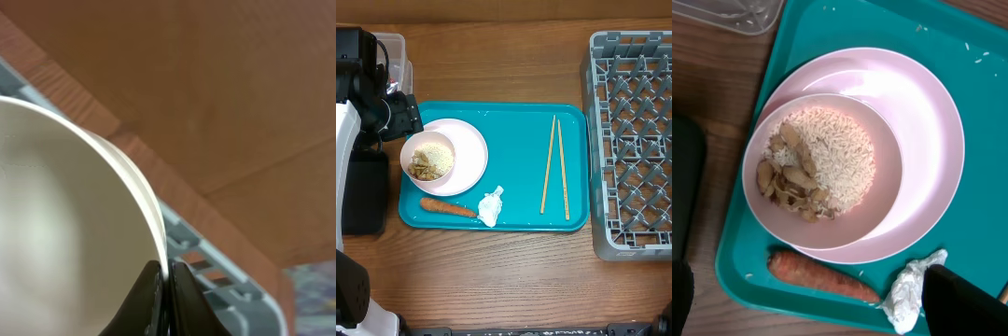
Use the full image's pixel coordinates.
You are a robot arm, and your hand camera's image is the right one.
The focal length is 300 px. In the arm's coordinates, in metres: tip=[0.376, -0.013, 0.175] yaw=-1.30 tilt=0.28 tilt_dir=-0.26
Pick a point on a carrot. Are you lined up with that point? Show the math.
Carrot: pixel (817, 278)
Where the gripper would land: (781, 170)
Gap right in the image ≈ 0.032 m
Gap up in the image ≈ -0.103 m
Image right, in the arm's axes = (cos(yaw), sin(yaw)) = (cos(-1.30), sin(-1.30)) = (0.267, -0.964)
Image up, in the arm's axes = (-sin(yaw), cos(yaw)) = (0.964, 0.267)
Move = gap right × image right + gap up × image up = 0.032 × (0.267, -0.964) + (-0.103) × (0.964, 0.267) = (-0.091, -0.058) m
Goal = tip + move = (0.376, -0.013) + (-0.091, -0.058) = (0.285, -0.071) m
Distance to move = √((-0.091)² + (-0.058)²) = 0.108 m
Lined up (within 0.02 m)? 0.108 ≥ 0.02, so no
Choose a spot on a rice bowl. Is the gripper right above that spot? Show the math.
Rice bowl: pixel (822, 172)
Where the gripper would land: (781, 170)
Gap right in the image ≈ 0.033 m
Gap up in the image ≈ -0.003 m
Image right, in the arm's axes = (cos(yaw), sin(yaw)) = (cos(-1.30), sin(-1.30)) = (0.267, -0.964)
Image up, in the arm's axes = (-sin(yaw), cos(yaw)) = (0.964, 0.267)
Move = gap right × image right + gap up × image up = 0.033 × (0.267, -0.964) + (-0.003) × (0.964, 0.267) = (0.006, -0.033) m
Goal = tip + move = (0.376, -0.013) + (0.006, -0.033) = (0.382, -0.046) m
Distance to move = √(0.006² + (-0.033)²) = 0.034 m
Lined up (within 0.02 m)? 0.034 ≥ 0.02, so no
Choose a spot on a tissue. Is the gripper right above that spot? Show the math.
Tissue: pixel (911, 291)
Where the gripper would land: (781, 170)
Gap right in the image ≈ 0.126 m
Gap up in the image ≈ -0.128 m
Image right, in the arm's axes = (cos(yaw), sin(yaw)) = (cos(-1.30), sin(-1.30)) = (0.267, -0.964)
Image up, in the arm's axes = (-sin(yaw), cos(yaw)) = (0.964, 0.267)
Move = gap right × image right + gap up × image up = 0.126 × (0.267, -0.964) + (-0.128) × (0.964, 0.267) = (-0.090, -0.156) m
Goal = tip + move = (0.376, -0.013) + (-0.090, -0.156) = (0.286, -0.169) m
Distance to move = √((-0.090)² + (-0.156)²) = 0.180 m
Lined up (within 0.02 m)? 0.180 ≥ 0.02, so no
